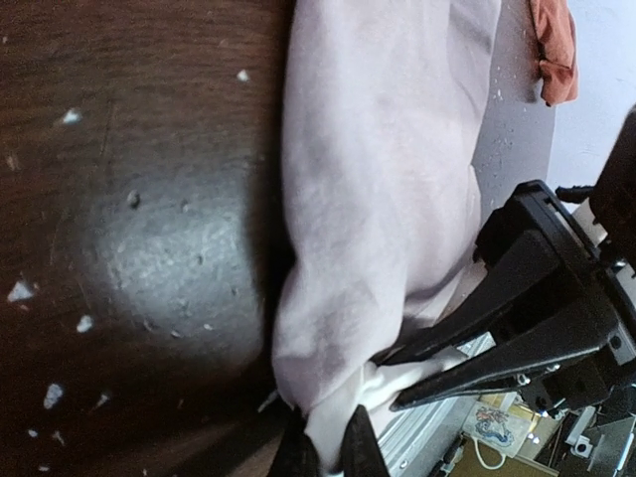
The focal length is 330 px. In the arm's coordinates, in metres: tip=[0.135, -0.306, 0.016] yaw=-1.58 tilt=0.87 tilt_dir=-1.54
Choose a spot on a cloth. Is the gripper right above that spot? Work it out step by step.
Cloth: pixel (553, 19)
Spot straight below the gripper: (305, 402)
Gap right in the picture ≈ 0.300 m
Gap up in the picture ≈ 0.196 m
Picture right, in the arm's axes = (cos(yaw), sin(yaw)) = (cos(-1.58), sin(-1.58)) = (-0.009, -1.000)
Picture up, in the arm's axes = (-sin(yaw), cos(yaw)) = (1.000, -0.009)
Move = gap right × picture right + gap up × picture up = 0.300 × (-0.009, -1.000) + 0.196 × (1.000, -0.009) = (0.193, -0.302) m
Goal = tip + move = (0.135, -0.306) + (0.193, -0.302) = (0.328, -0.608) m
Length of the move = √(0.193² + (-0.302)²) = 0.358 m
Lined up (within 0.02 m)? 0.358 ≥ 0.02, so no
